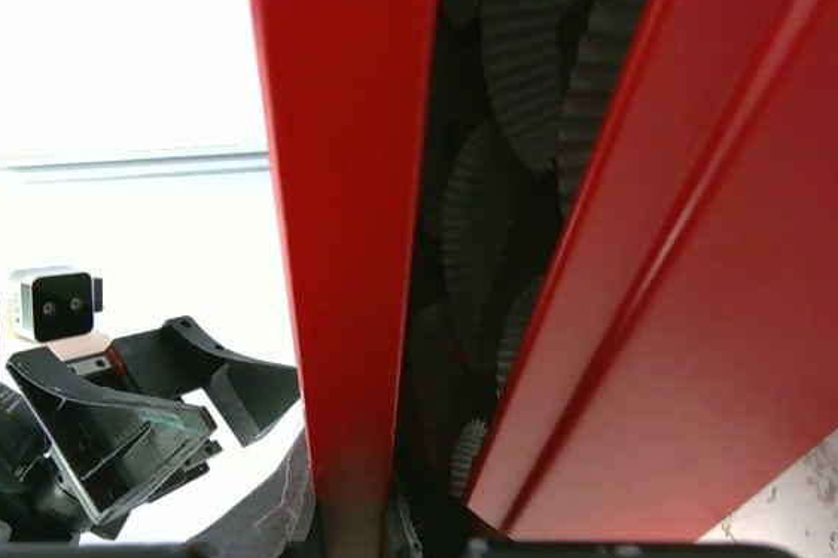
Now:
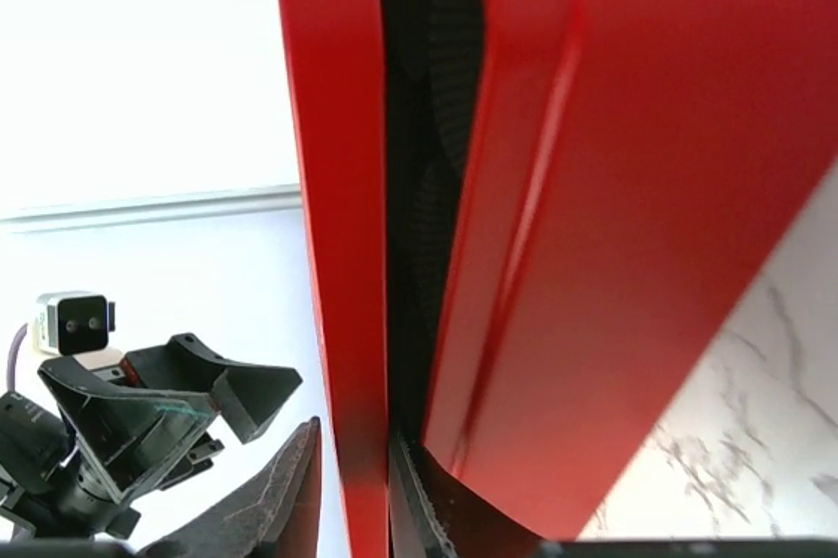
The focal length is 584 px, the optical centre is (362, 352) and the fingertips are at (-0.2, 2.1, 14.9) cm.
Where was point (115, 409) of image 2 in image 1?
[94, 415]
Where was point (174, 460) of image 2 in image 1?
[161, 479]
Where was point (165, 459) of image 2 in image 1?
[151, 478]
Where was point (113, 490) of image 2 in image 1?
[91, 509]
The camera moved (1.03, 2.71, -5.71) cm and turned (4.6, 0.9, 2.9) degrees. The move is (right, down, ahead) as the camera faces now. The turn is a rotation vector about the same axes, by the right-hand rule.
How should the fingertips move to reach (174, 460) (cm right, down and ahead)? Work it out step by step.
Same point in image 1: (161, 479)
Lens distortion: small
Without the rotation = (161, 479) rotated by (-4.6, -0.9, -2.9) degrees = (154, 541)
Parallax in y = 541 - 460 = 81 px
Pixels from centre = 541 - 352 = 189 px
Depth = (focal length * move down - pixels from centre * move ahead) / parallax = (584 * 2.71 - 189 * (-5.71)) / 81 = (1582.64 - (-1079.19)) / 81 = 2661.83 / 81 = 32.9 cm
Right of the camera = (x - centre x) * depth / focal length = (174 - 362) * 32.9 / 584 = -10.6 cm
Down from the camera = (y - centre y) * depth / focal length = (460 - 352) * 32.9 / 584 = 6.1 cm
From the fingertips = (right, down, depth) - fingertips = (-10.6, 6.1, 32.9) - (-0.2, 2.1, 14.9) = (-10.4, 4.0, 18.0) cm
Would closing now pinch that exact spot? no
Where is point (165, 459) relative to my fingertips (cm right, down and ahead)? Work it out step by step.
Same point in image 1: (151, 478)
Lens distortion: small
Without the rotation = (151, 478) rotated by (-4.6, -0.9, -2.9) degrees = (144, 540)
Parallax in y = 540 - 459 = 81 px
Pixels from centre = 540 - 352 = 188 px
Depth = (focal length * move down - pixels from centre * move ahead) / parallax = (584 * 2.71 - 188 * (-5.71)) / 81 = (1582.64 - (-1073.48)) / 81 = 2656.12 / 81 = 32.8 cm
Right of the camera = (x - centre x) * depth / focal length = (165 - 362) * 32.8 / 584 = -11.1 cm
Down from the camera = (y - centre y) * depth / focal length = (459 - 352) * 32.8 / 584 = 6.0 cm
From the fingertips = (right, down, depth) - fingertips = (-11.1, 6.0, 32.8) - (-0.2, 2.1, 14.9) = (-10.9, 3.9, 17.9) cm
Would closing now pinch that exact spot? no
